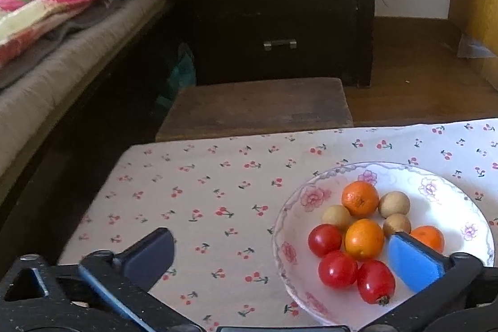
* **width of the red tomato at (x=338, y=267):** 2.9cm
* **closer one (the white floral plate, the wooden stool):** the white floral plate
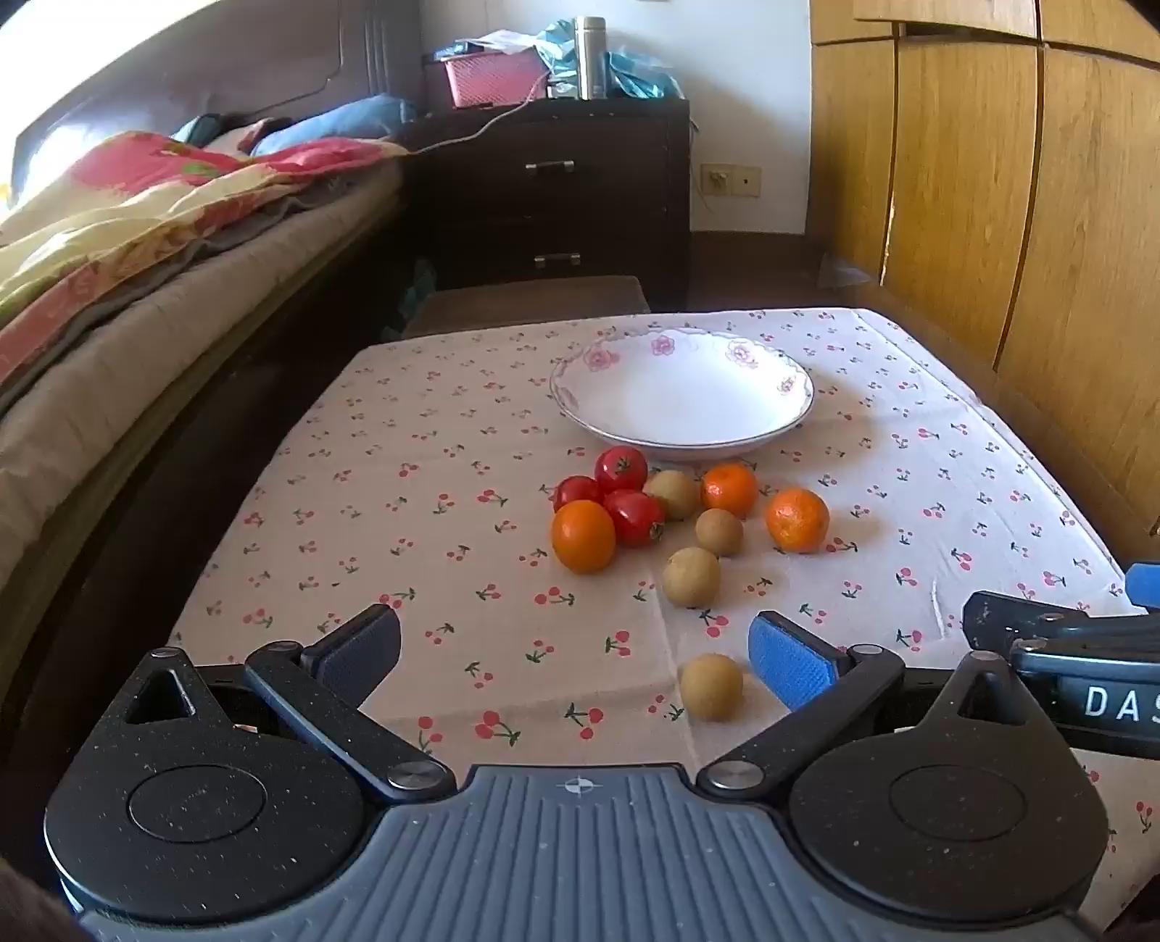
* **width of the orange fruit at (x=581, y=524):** 3.2cm
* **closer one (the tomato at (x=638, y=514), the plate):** the tomato
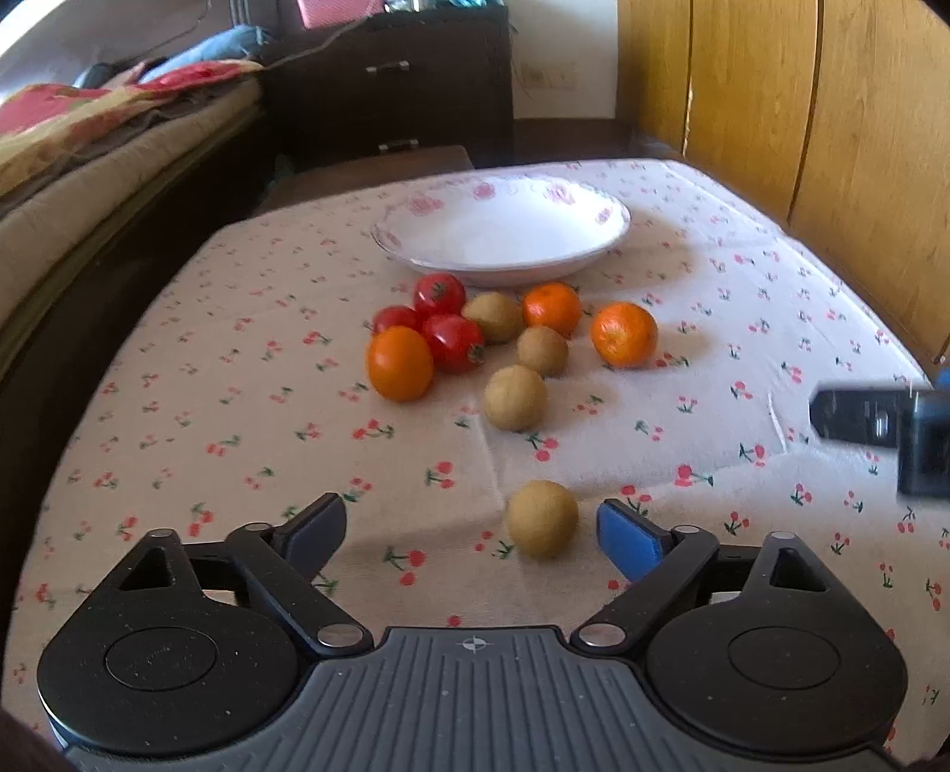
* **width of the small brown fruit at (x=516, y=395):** 2.7cm
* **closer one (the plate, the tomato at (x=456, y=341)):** the tomato
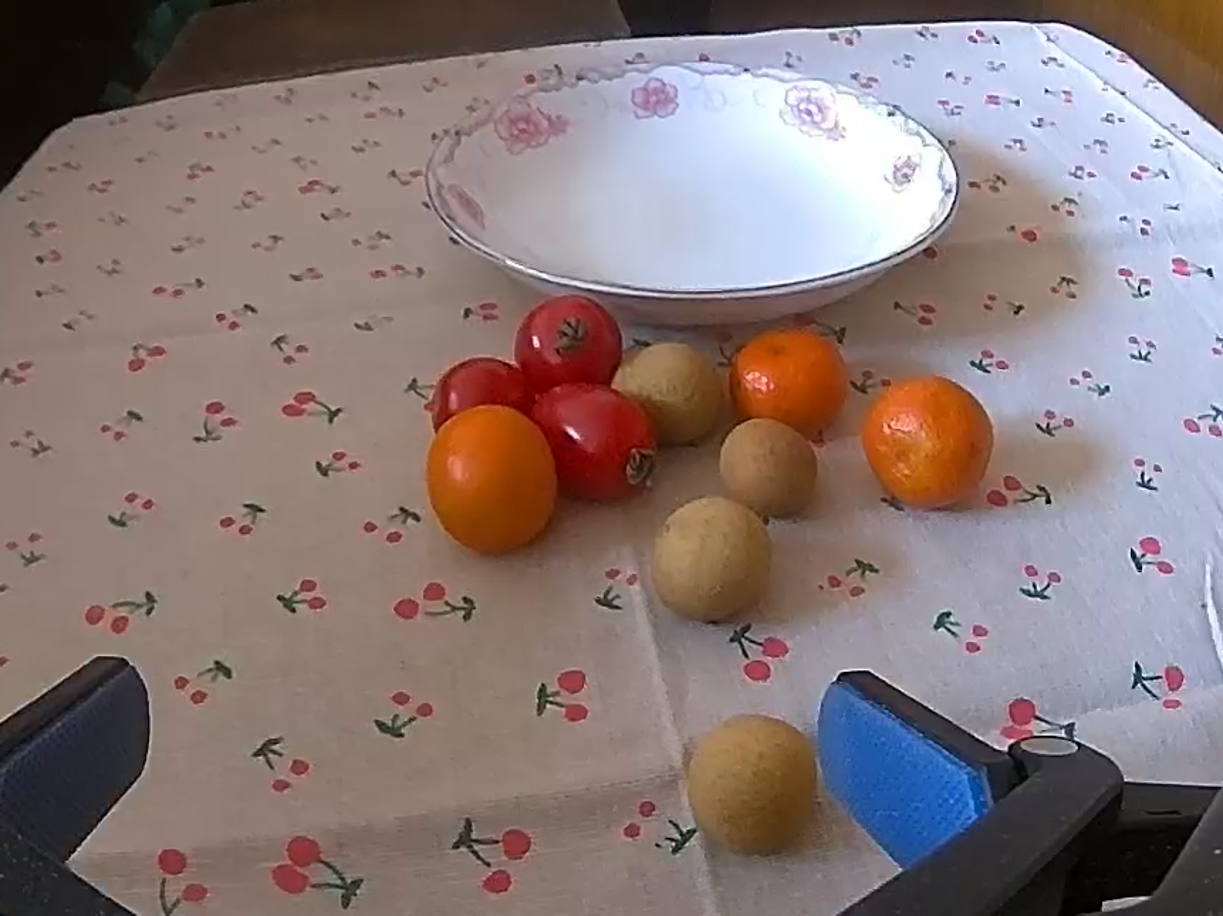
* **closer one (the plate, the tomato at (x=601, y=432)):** the tomato
